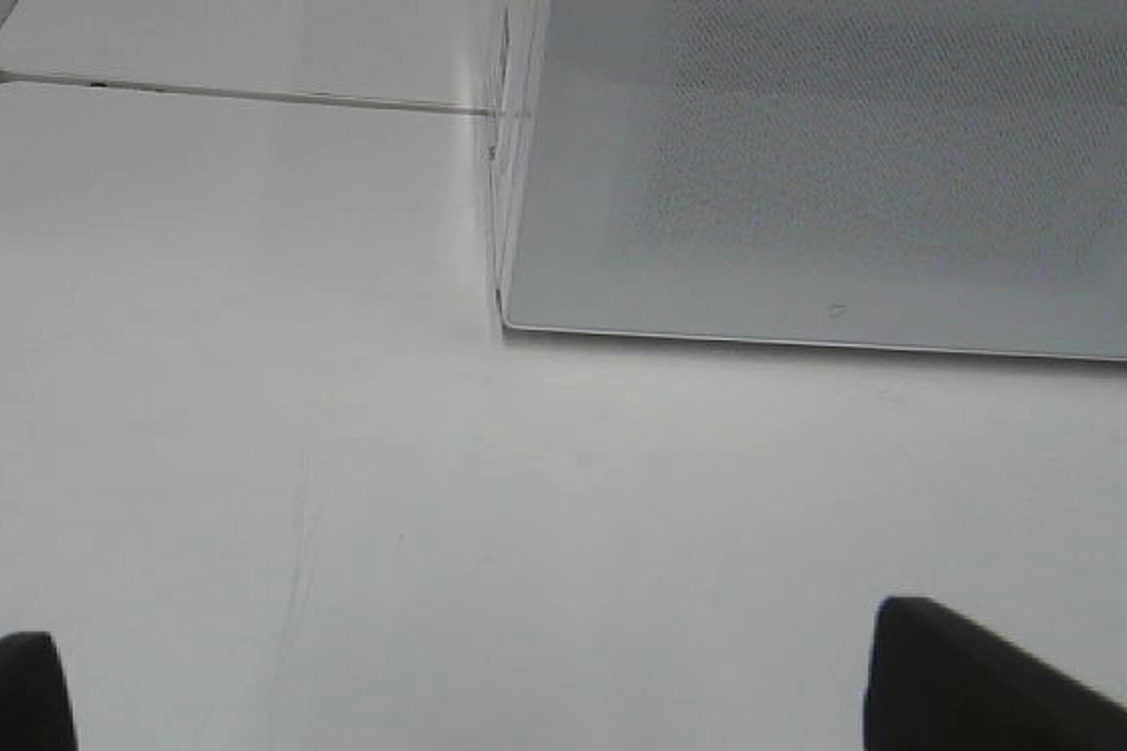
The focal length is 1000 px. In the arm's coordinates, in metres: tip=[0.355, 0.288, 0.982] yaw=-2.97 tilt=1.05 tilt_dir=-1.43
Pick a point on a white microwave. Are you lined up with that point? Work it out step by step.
White microwave: pixel (804, 183)
Where the gripper would land if lowered vertically: below the picture
Error right in the picture ≈ 0.164 m
Error up in the picture ≈ 0.334 m
Picture right, in the arm's axes = (cos(yaw), sin(yaw)) = (cos(-2.97), sin(-2.97)) = (-0.985, -0.171)
Picture up, in the arm's axes = (-sin(yaw), cos(yaw)) = (0.171, -0.985)
Move = error right * picture right + error up * picture up = 0.164 * (-0.985, -0.171) + 0.334 * (0.171, -0.985) = (-0.104, -0.357) m
Target = tip + move = (0.355, 0.288) + (-0.104, -0.357) = (0.251, -0.069) m
Length of the move = sqrt((-0.104)^2 + (-0.357)^2) = 0.372 m
Lined up (within 0.02 m)? 0.372 >= 0.02, so no
